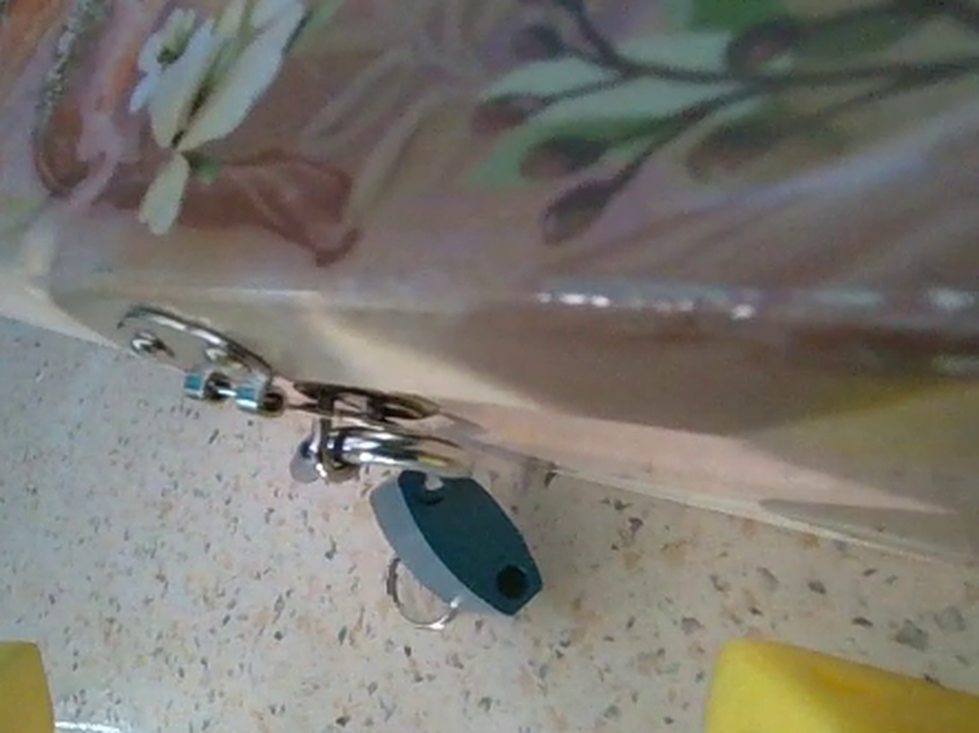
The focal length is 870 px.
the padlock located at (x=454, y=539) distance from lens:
12.7 cm.
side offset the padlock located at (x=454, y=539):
1.2 cm right.
